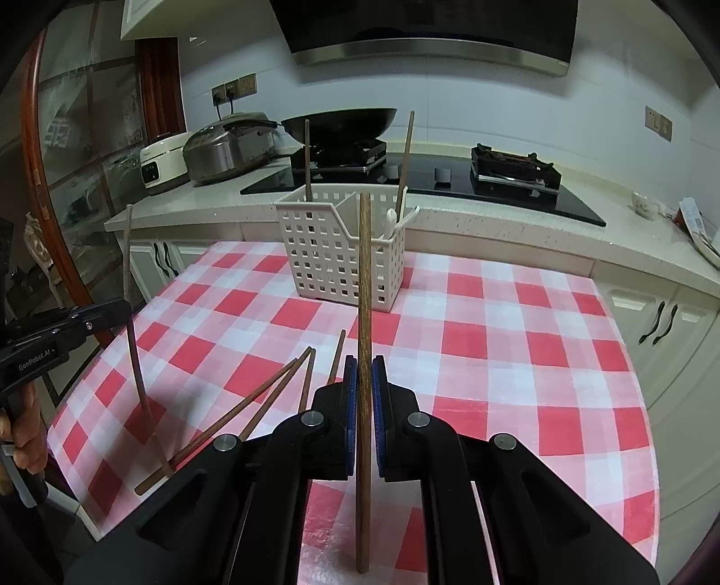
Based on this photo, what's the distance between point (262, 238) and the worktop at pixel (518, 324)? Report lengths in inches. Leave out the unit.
20.2

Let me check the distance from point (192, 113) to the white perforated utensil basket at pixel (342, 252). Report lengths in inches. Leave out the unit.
52.7

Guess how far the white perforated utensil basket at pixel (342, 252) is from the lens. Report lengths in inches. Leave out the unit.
12.9

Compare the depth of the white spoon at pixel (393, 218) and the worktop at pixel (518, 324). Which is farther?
worktop

